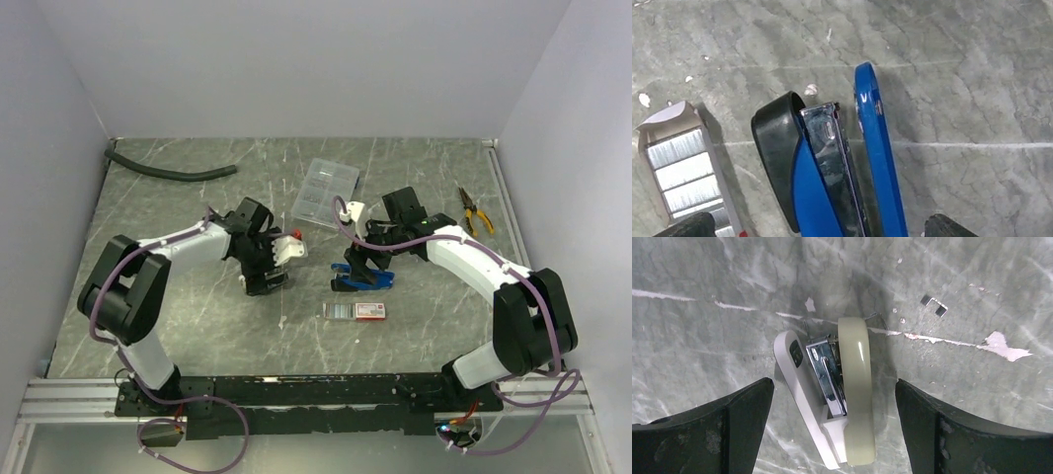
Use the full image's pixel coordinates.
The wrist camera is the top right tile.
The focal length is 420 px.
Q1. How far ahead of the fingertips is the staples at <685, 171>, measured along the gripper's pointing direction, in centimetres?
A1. Roughly 6.6cm ahead of the tips.

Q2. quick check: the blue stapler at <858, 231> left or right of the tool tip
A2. Confirmed: right.

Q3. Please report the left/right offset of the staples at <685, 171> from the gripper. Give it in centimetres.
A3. 7.6cm to the left, approximately.

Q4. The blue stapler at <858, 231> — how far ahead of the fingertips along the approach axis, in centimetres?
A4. The blue stapler at <858, 231> is 2.8cm ahead.

